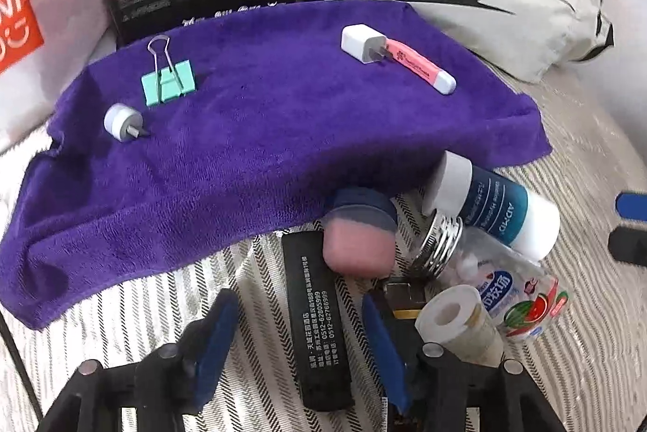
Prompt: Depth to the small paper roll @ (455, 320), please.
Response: That's 3.4 in.

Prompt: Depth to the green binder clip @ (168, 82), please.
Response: That's 7.3 in.

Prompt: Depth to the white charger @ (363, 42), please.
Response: That's 7.6 in.

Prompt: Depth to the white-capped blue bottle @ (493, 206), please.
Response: That's 4.4 in.

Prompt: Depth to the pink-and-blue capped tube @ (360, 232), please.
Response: That's 4.6 in.

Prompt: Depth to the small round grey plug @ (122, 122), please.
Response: That's 6.1 in.

